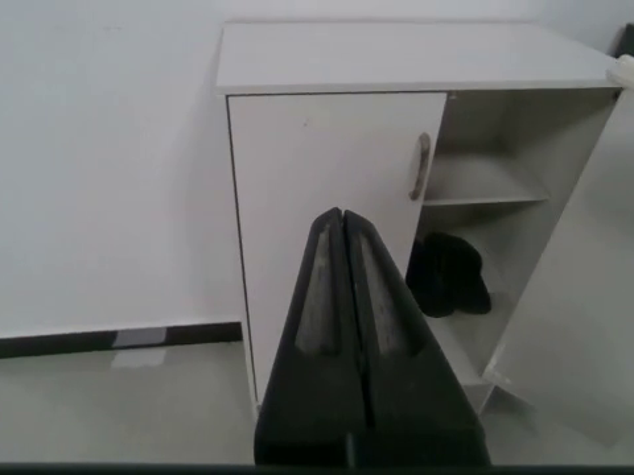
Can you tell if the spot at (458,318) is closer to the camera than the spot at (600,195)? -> No.
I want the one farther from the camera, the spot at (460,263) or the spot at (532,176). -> The spot at (460,263).
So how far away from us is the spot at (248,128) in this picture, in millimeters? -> 506 millimetres.
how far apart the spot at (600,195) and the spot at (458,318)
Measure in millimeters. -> 582 millimetres.
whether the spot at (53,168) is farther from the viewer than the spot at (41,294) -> No.
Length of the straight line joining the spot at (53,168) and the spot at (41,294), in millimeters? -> 394 millimetres.
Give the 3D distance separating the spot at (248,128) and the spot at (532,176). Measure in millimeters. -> 597 millimetres.
